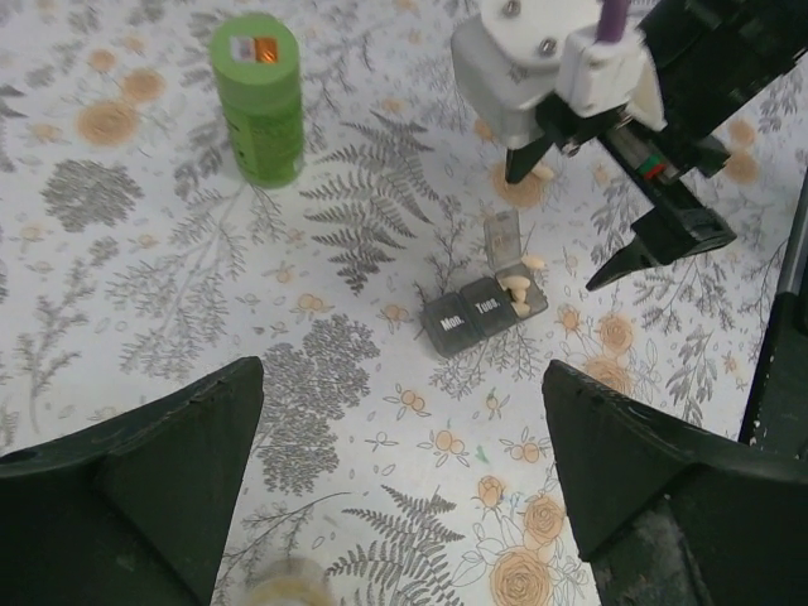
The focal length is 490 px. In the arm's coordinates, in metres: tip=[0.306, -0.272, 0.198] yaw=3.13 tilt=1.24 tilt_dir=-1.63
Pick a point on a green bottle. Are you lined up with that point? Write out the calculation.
Green bottle: pixel (254, 49)
Spot straight below the gripper: (359, 438)
Error right in the image ≈ -0.075 m
Error up in the image ≈ 0.195 m
Image right, in the arm's axes = (cos(yaw), sin(yaw)) = (cos(3.13), sin(3.13)) = (-1.000, 0.012)
Image up, in the arm's axes = (-sin(yaw), cos(yaw)) = (-0.012, -1.000)
Move = error right × image right + error up × image up = -0.075 × (-1.000, 0.012) + 0.195 × (-0.012, -1.000) = (0.073, -0.196) m
New position = tip + move = (0.306, -0.272) + (0.073, -0.196) = (0.379, -0.468) m
Distance to move = √(0.073² + (-0.196)²) = 0.209 m
Lined up (within 0.02 m)? 0.209 ≥ 0.02, so no
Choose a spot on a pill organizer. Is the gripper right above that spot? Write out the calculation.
Pill organizer: pixel (463, 318)
Spot straight below the gripper: (359, 438)
Error right in the image ≈ 0.065 m
Error up in the image ≈ 0.078 m
Image right, in the arm's axes = (cos(yaw), sin(yaw)) = (cos(3.13), sin(3.13)) = (-1.000, 0.012)
Image up, in the arm's axes = (-sin(yaw), cos(yaw)) = (-0.012, -1.000)
Move = error right × image right + error up × image up = 0.065 × (-1.000, 0.012) + 0.078 × (-0.012, -1.000) = (-0.066, -0.077) m
New position = tip + move = (0.306, -0.272) + (-0.066, -0.077) = (0.240, -0.349) m
Distance to move = √((-0.066)² + (-0.077)²) = 0.101 m
Lined up (within 0.02 m)? 0.101 ≥ 0.02, so no
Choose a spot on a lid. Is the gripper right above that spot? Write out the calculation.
Lid: pixel (503, 236)
Spot straight below the gripper: (359, 438)
Error right in the image ≈ 0.089 m
Error up in the image ≈ 0.132 m
Image right, in the arm's axes = (cos(yaw), sin(yaw)) = (cos(3.13), sin(3.13)) = (-1.000, 0.012)
Image up, in the arm's axes = (-sin(yaw), cos(yaw)) = (-0.012, -1.000)
Move = error right × image right + error up × image up = 0.089 × (-1.000, 0.012) + 0.132 × (-0.012, -1.000) = (-0.091, -0.131) m
New position = tip + move = (0.306, -0.272) + (-0.091, -0.131) = (0.215, -0.403) m
Distance to move = √((-0.091)² + (-0.131)²) = 0.160 m
Lined up (within 0.02 m)? 0.160 ≥ 0.02, so no
